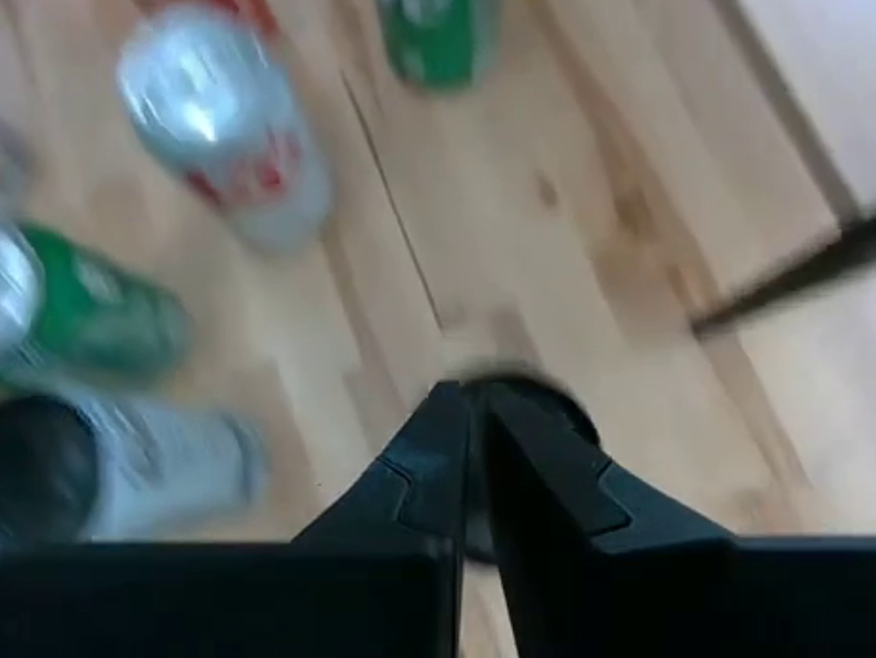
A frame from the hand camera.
Operator: If someone blew on the black lid at (10, 496) from the side facing away from the middle of the photo, which way would it drift in the image, right or left?
Robot: right
Operator: Would a rule saying the gripper must be to the left of the black lid at (10, 496), in the camera's view, be satisfied?
Robot: no
